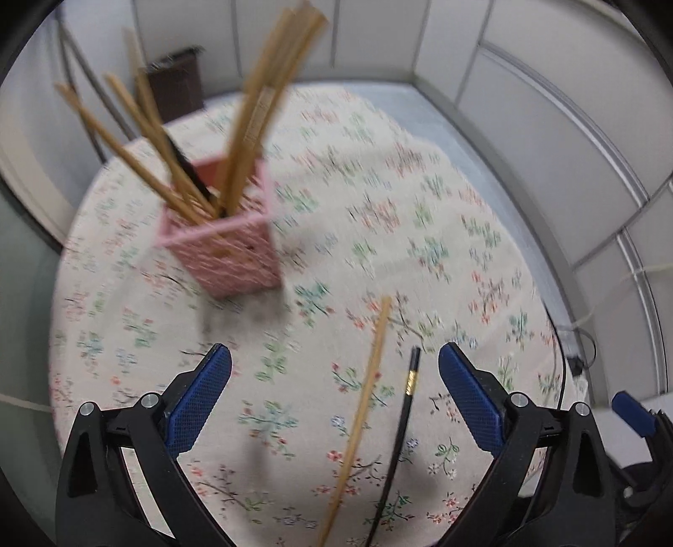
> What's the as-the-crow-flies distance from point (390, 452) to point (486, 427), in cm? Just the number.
14.3
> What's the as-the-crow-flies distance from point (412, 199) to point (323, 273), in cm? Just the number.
14.3
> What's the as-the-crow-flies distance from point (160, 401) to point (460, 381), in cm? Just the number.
10.6
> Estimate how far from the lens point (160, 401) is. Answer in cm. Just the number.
6.0
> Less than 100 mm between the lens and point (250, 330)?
nope
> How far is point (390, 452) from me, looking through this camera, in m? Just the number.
0.170
